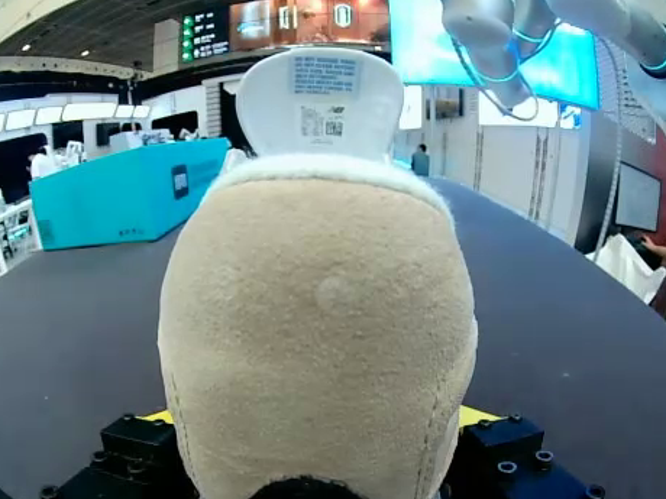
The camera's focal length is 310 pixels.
Where along the depth axis is the surface at (300, 394), counting from the camera? -> About 0.048 metres
What depth would a depth sensor at the camera report for the surface at (565, 356)? -> About 0.164 metres
Measure the straight-line distance from the surface at (516, 248) to the surface at (565, 356). -> About 0.236 metres
How much more depth does the surface at (539, 129) have than the surface at (558, 441)? -> About 2.803 metres
What's the length of the vector from the surface at (184, 70) to the surface at (300, 394)? -> About 8.000 metres
please estimate depth for the surface at (184, 70) -> About 5.770 metres
What's the distance to the surface at (197, 100) from the camera position? -> About 6.099 metres
